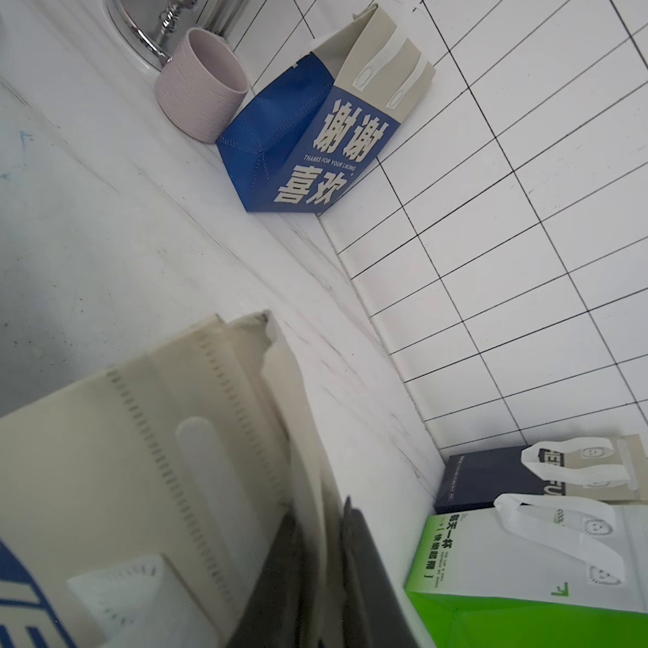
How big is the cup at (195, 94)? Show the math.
Real size ≈ 12.5 cm
Endpoints: (176, 125), (227, 47)
Size in the image = √((227 - 176)² + (125 - 47)²) = 93 px
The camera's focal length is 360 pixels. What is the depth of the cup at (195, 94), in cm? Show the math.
Depth = focal length · real size / size in the image = 360 · 12.5 / 93 = 48.4 cm
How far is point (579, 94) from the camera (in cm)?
46.2
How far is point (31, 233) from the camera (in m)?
0.315
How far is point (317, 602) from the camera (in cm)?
7.7
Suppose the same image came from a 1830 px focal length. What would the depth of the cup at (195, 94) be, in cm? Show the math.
Depth = focal length · real size / size in the image = 1830 · 12.5 / 93 = 246.0 cm
